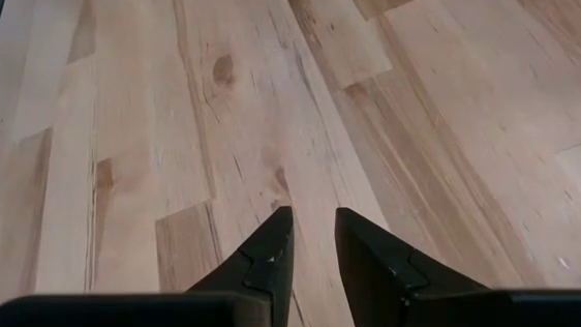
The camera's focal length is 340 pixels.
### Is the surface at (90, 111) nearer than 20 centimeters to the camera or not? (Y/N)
N

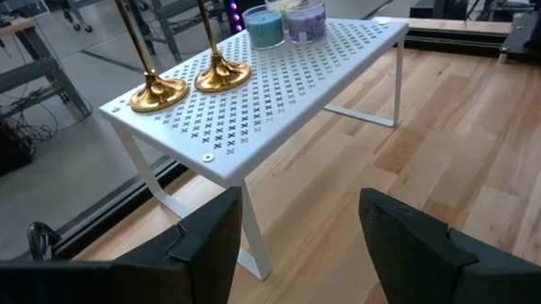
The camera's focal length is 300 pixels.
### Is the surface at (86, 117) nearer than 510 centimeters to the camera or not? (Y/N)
Y

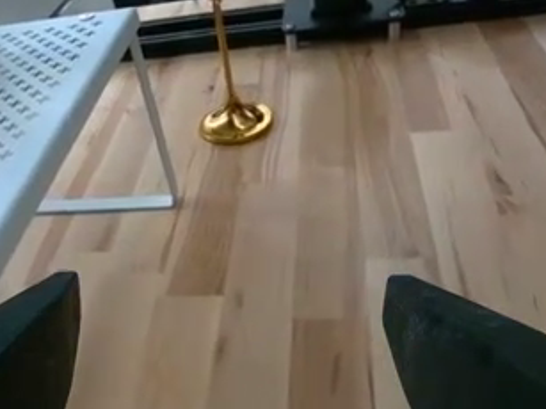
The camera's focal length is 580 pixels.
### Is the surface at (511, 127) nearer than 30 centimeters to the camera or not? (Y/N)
N

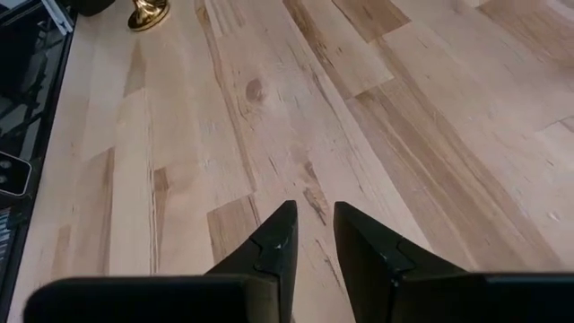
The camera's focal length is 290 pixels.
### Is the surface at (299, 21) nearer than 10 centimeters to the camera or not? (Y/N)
N

